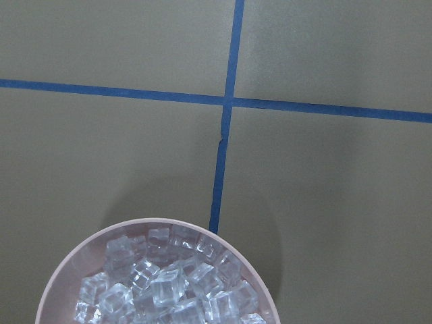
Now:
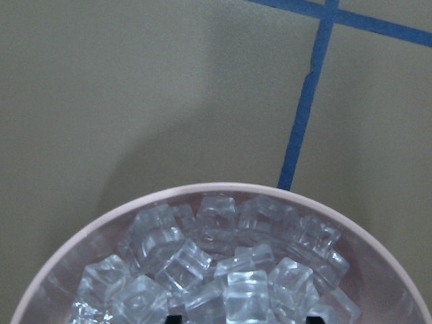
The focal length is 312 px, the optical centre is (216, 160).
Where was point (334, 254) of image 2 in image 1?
[227, 256]
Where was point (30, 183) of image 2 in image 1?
[53, 233]
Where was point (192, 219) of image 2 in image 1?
[145, 244]
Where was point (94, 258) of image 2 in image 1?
[88, 272]
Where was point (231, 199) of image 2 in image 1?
[167, 229]
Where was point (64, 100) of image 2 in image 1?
[70, 178]
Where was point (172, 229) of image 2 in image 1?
[129, 250]
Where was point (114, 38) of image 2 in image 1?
[97, 136]
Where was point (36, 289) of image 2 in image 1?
[51, 288]
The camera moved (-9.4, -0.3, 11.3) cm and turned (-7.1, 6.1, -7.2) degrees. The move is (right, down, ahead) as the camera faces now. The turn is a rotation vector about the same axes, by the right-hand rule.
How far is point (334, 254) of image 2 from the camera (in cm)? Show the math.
Same point in image 1: (227, 256)
Lens distortion: small
With the camera's turn undone = (227, 256) rotated by (7.1, -6.1, 7.2) degrees = (185, 214)
Shift in x = 185 − 334 = -149 px
Pixels from centre = 185 − 216 = -31 px
Depth = (focal length × move right − pixels from centre × move ahead) ÷ shift = (312 × (-9.4) − (-31) × 11.3) ÷ (-149) = (-2932.8 − (-350.3)) ÷ (-149) = -2582.5 ÷ (-149) = 17.3 cm
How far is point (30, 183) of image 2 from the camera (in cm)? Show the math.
Same point in image 1: (53, 233)
Lens distortion: small
With the camera's turn undone = (53, 233) rotated by (7.1, -6.1, 7.2) degrees = (6, 173)
Shift in x = 6 − 30 = -24 px
Pixels from centre = 6 − 216 = -210 px
Depth = (focal length × move right − pixels from centre × move ahead) ÷ shift = (312 × (-9.4) − (-210) × 11.3) ÷ (-24) = (-2932.8 − (-2373)) ÷ (-24) = -559.8 ÷ (-24) = 23.3 cm
